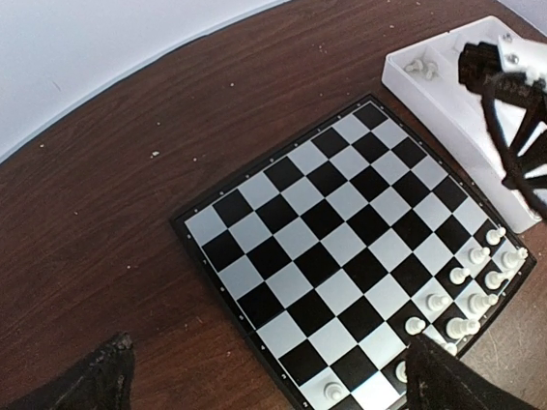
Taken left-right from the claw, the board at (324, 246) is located five centimetres to the right.
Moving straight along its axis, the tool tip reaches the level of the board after eighteen centimetres.
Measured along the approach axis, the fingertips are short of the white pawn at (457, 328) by eleven centimetres.
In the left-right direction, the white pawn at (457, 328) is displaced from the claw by seventeen centimetres to the right.
